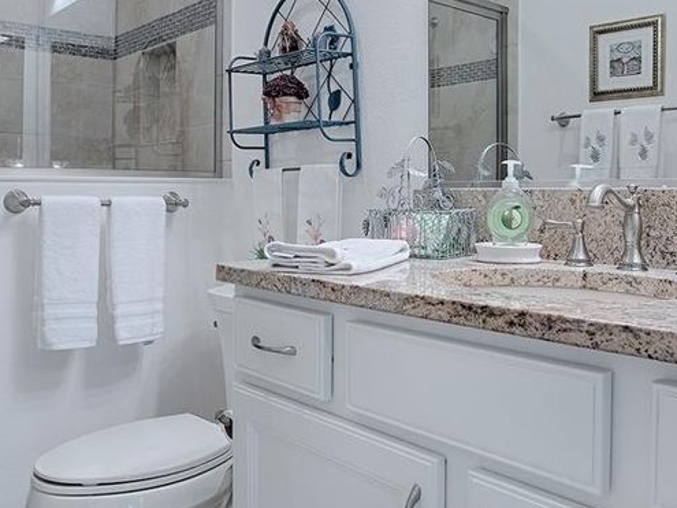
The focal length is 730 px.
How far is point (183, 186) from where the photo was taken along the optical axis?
2277 mm

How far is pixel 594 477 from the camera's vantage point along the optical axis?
781mm

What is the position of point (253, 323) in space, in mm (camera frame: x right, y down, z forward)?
(-150, 123, 1299)

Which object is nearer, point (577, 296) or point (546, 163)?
point (577, 296)

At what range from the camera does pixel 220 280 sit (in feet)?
4.40

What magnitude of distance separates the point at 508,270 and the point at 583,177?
0.29m

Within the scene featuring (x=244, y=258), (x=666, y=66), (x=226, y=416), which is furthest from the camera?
(x=244, y=258)

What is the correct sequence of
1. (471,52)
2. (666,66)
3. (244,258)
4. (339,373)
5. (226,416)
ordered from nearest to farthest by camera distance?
(339,373)
(666,66)
(471,52)
(226,416)
(244,258)

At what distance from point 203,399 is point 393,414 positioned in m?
1.48

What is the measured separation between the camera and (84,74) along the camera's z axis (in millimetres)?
2145

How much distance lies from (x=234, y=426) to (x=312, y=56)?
1044 mm

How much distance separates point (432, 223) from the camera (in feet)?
5.03

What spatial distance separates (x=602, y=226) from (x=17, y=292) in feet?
4.89

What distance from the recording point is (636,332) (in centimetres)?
73

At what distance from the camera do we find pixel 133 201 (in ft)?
6.77

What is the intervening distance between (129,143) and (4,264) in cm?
52

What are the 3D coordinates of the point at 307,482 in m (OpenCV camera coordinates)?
(-0.05, 0.37, 1.18)

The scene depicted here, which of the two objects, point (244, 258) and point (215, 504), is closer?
point (215, 504)

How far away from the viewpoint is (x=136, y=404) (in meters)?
2.22

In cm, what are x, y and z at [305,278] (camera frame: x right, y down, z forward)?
(-5, 4, 116)

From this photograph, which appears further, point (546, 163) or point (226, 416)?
point (226, 416)

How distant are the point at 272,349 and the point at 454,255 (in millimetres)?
502

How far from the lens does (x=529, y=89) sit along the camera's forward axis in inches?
60.4
